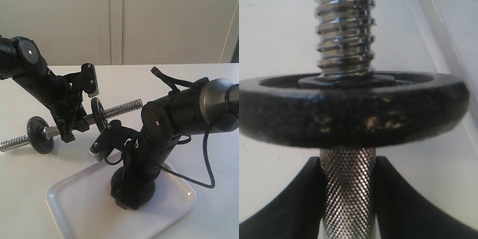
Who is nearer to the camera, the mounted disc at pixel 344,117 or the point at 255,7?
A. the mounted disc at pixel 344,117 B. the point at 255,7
A
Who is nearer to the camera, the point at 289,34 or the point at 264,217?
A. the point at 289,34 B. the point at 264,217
B
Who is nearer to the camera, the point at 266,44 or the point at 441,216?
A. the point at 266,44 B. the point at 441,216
B
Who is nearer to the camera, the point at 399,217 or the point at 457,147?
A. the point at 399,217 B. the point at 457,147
A
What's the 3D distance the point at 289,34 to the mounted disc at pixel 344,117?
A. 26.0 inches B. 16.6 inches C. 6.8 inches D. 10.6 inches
C
